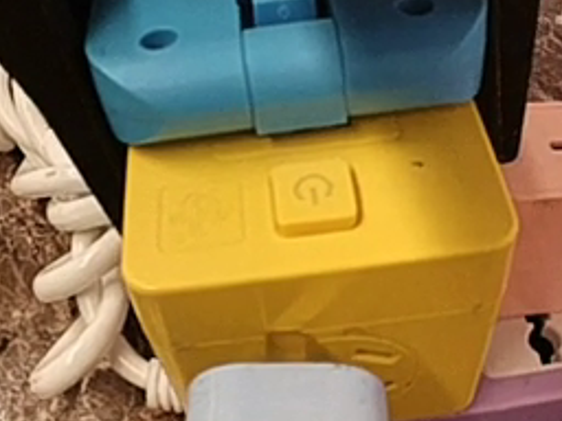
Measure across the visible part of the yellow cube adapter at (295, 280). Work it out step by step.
Actual size ~ 5.5 cm
Edge pixels: (134, 302), (510, 252)
Apparent size = sqrt((510 - 134)**2 + (302 - 252)**2) = 379 px
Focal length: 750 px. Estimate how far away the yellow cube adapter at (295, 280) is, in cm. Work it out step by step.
Depth = focal length * actual size / apparent size = 750 * 5.5 / 379 = 10.9 cm
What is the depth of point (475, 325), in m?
0.119
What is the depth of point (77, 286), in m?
0.189
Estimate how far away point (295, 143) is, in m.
0.118
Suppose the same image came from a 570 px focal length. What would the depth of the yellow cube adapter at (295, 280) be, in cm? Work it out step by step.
Depth = focal length * actual size / apparent size = 570 * 5.5 / 379 = 8.3 cm
